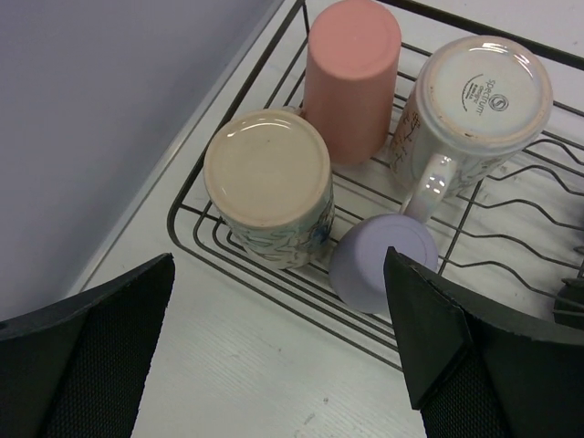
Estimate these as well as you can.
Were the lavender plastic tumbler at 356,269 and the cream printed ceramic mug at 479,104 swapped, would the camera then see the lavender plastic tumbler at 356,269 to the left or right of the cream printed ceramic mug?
Right.
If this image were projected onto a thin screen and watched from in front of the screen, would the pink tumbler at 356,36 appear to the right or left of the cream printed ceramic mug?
Left.
